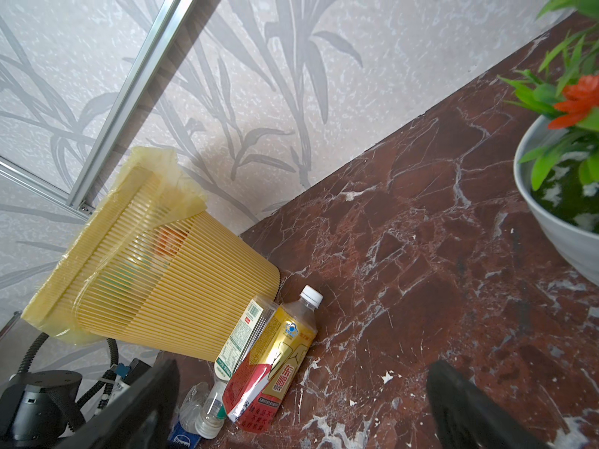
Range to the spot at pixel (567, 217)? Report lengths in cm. 16.5 cm
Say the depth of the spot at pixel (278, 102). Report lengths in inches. 20.0 in
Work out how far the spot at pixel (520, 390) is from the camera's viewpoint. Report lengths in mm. 200 mm
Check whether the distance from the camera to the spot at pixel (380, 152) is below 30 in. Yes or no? Yes
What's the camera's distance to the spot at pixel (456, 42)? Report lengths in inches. 15.9 in
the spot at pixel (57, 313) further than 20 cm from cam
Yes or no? Yes
